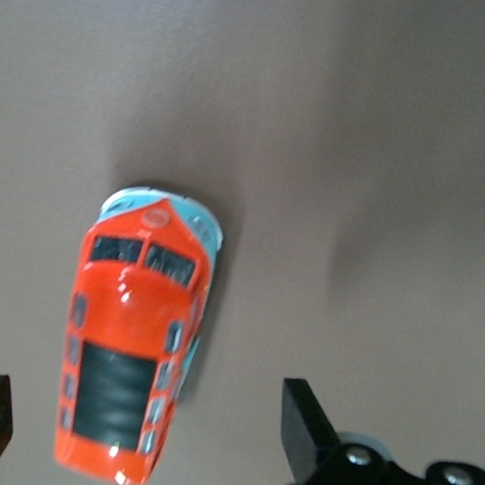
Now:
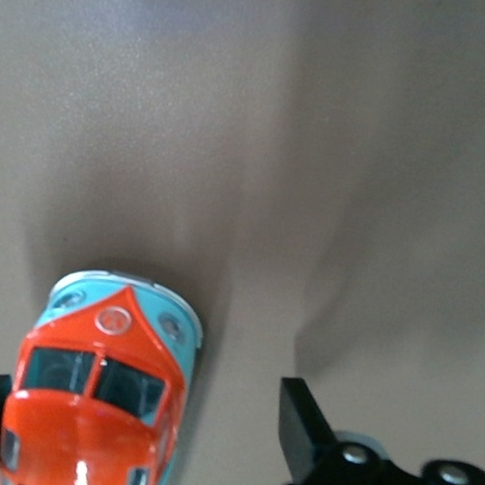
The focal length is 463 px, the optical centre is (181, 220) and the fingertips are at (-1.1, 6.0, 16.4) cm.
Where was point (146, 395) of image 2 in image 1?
[182, 269]
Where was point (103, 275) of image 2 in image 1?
[145, 190]
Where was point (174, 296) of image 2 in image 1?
[201, 208]
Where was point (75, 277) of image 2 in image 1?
[124, 191]
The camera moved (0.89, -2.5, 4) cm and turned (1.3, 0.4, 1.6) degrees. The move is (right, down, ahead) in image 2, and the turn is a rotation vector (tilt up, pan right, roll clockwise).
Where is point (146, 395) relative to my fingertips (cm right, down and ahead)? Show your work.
Same point in image 1: (182, 269)
Lens distortion: small
Corrected for the turn = (182, 269) rotated by (-1.3, -0.4, -1.6) degrees = (180, 280)
Disparity in y = 280 - 395 = -115 px
Pixels from centre = 280 - 220 = 60 px
Depth = (focal length × move down - pixels from centre × move ahead) / disparity = (463 × (-2.5) - 60 × 4) / (-115) = (-1157.5 - 240) / (-115) = -1397.5 / (-115) = 12.2 cm
Right of the camera = (x - centre x) × depth / focal length = (146 - 181) × 12.2 / 463 = -0.9 cm
Down from the camera = (y - centre y) × depth / focal length = (395 - 220) × 12.2 / 463 = 4.6 cm
From the fingertips = (right, down, depth) - fingertips = (-0.9, 4.6, 12.2) - (-1.1, 6.0, 16.4) = (0.2, -1.4, -4.2) cm
Is that point where the fingertips would close? maybe
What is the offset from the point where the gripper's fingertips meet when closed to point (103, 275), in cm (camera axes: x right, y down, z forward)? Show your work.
Same point in image 1: (145, 190)
Lens distortion: small
Corrected for the turn = (145, 190) rotated by (-1.3, -0.4, -1.6) degrees = (141, 202)
Disparity in y = 202 - 275 = -73 px
Pixels from centre = 202 - 220 = -18 px
Depth = (focal length × move down - pixels from centre × move ahead) / disparity = (463 × (-2.5) - (-18) × 4) / (-73) = (-1157.5 - (-72)) / (-73) = -1085.5 / (-73) = 14.9 cm
Right of the camera = (x - centre x) × depth / focal length = (103 - 181) × 14.9 / 463 = -2.5 cm
Down from the camera = (y - centre y) × depth / focal length = (275 - 220) × 14.9 / 463 = 1.8 cm
From the fingertips = (right, down, depth) - fingertips = (-2.5, 1.8, 14.9) - (-1.1, 6.0, 16.4) = (-1.4, -4.2, -1.5) cm
Is that point where the fingertips would close? no
